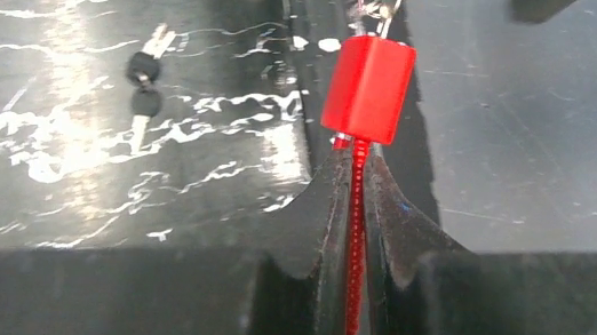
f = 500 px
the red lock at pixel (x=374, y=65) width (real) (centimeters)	2
